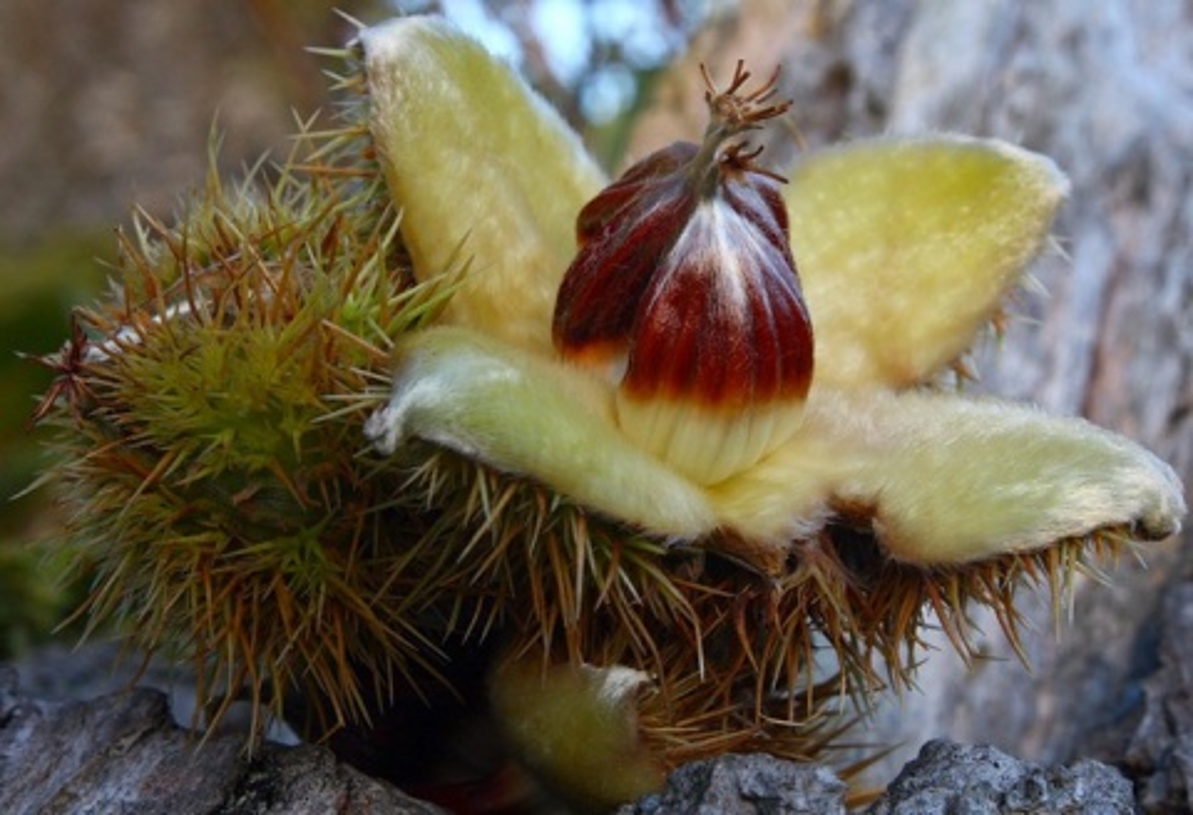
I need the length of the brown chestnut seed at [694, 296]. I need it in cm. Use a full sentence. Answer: Physically, the brown chestnut seed at [694, 296] is about 3.1 centimeters in length.
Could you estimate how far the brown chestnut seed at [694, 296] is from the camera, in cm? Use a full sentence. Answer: The brown chestnut seed at [694, 296] sits 16.7 centimeters from the camera.
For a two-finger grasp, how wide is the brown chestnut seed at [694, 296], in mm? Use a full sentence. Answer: Measured across, the brown chestnut seed at [694, 296] comes to 18 millimeters.
